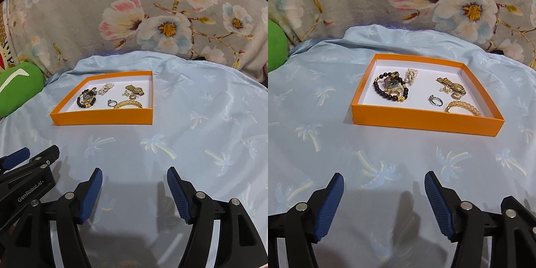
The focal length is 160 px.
1. Where along the depth axis is pixel (373,147), counting from the camera (centimeters)?
Approximately 17.8 cm.
2. Where along the depth axis is pixel (497,60), counting from the camera (centimeters)?
Approximately 40.1 cm.
3. Where along the depth axis is the orange jewelry tray @ (426,122), counting from the camera (centimeters)?
Approximately 19.6 cm.
